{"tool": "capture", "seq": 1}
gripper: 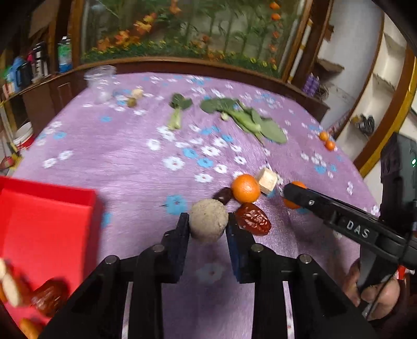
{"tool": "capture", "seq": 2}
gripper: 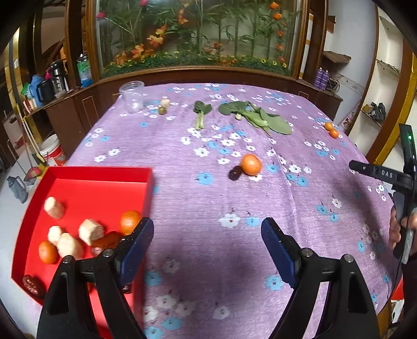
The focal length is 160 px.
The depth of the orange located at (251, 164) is 25.0 centimetres.
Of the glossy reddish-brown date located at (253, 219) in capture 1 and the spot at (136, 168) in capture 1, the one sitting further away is the spot at (136, 168) in capture 1.
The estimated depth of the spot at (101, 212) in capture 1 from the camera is 13.9 centimetres.
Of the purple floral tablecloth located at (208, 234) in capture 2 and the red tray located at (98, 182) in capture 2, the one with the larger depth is the red tray.
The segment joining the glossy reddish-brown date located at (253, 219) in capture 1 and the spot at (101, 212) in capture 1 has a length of 16.0 centimetres.
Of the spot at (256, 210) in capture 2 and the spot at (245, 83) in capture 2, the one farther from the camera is the spot at (245, 83) in capture 2.
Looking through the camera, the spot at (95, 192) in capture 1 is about 12.6 centimetres away.
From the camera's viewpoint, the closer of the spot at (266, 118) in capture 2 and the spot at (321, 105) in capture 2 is the spot at (266, 118) in capture 2.
